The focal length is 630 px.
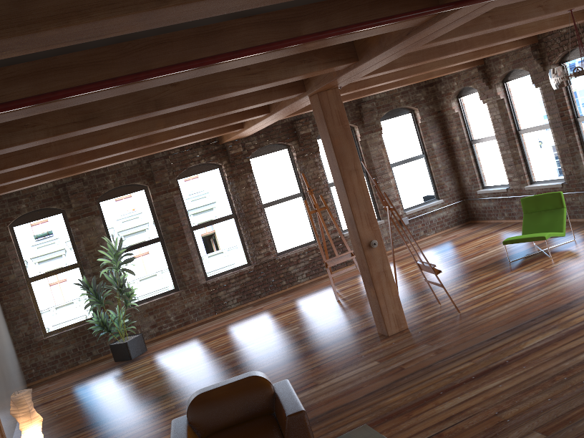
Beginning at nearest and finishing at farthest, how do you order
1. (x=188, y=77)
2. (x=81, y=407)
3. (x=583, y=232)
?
1. (x=188, y=77)
2. (x=81, y=407)
3. (x=583, y=232)

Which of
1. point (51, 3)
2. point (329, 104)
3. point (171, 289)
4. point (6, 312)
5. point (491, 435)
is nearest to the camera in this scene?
point (51, 3)

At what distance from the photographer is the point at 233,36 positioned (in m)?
4.17

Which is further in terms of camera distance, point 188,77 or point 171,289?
point 171,289

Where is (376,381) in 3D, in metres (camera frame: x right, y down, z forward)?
(0.86, 1.64, 6.50)

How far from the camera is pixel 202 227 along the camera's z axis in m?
12.1

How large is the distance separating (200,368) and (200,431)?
367cm

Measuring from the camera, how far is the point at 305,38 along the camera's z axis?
3.64m

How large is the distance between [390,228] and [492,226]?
215 inches

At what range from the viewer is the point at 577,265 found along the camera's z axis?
834 centimetres

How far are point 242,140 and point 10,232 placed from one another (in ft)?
14.5

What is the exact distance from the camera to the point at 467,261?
34.1 ft

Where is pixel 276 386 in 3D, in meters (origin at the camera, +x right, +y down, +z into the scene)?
(-0.13, 1.43, 5.51)

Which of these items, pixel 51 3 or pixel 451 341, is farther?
pixel 451 341

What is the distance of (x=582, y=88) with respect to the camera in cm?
1015

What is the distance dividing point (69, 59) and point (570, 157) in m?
9.09

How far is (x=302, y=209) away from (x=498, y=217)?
4.02 meters

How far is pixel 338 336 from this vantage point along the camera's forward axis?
8.40m

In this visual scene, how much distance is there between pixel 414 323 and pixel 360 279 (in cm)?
350

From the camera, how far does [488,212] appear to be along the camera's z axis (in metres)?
13.2

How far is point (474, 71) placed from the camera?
38.8 feet

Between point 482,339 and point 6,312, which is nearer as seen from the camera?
point 482,339

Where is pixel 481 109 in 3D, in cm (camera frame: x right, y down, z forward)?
(381, -220, 1265)
